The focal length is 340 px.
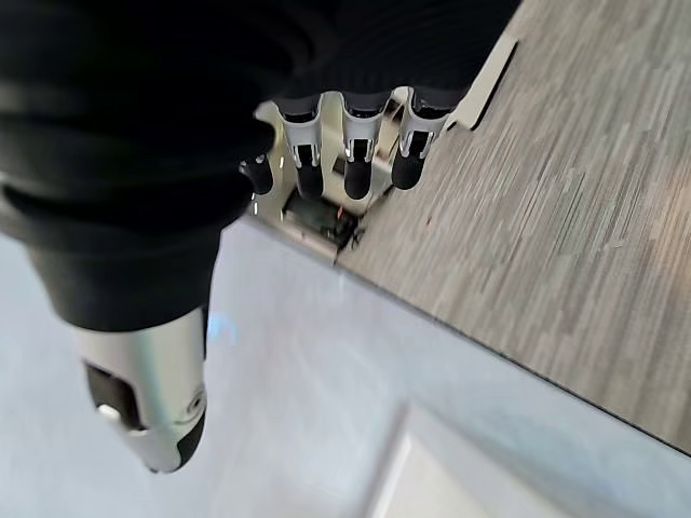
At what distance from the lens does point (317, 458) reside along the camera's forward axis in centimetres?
42.4

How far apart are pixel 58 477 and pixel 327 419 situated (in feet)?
1.030

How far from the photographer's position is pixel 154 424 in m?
0.065

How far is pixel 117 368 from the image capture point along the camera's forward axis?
57 millimetres

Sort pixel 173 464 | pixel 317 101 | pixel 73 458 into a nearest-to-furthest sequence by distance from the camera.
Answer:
pixel 173 464, pixel 317 101, pixel 73 458

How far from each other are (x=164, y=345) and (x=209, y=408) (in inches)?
15.90

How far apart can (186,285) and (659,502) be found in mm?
692

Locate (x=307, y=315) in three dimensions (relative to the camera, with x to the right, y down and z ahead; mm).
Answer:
(-27, 51, 435)

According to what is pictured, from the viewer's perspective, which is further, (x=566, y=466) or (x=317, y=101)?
(x=566, y=466)

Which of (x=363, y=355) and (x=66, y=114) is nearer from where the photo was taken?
(x=66, y=114)

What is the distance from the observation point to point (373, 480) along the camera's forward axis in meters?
0.429

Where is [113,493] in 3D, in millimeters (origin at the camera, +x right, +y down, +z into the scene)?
(-248, 252, 395)

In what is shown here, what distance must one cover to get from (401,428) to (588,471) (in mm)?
260

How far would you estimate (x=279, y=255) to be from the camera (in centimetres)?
43.7

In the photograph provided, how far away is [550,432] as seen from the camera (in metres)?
0.457

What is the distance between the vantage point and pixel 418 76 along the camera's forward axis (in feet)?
0.220

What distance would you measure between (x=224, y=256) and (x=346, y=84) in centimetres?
38.3

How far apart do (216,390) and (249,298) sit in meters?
0.118

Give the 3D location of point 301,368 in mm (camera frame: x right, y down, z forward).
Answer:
(-34, 117, 430)

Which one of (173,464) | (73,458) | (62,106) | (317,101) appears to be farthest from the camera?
(73,458)

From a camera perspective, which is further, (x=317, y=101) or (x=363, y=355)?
(x=363, y=355)

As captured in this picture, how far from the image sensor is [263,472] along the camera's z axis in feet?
1.366

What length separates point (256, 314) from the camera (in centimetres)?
42.9
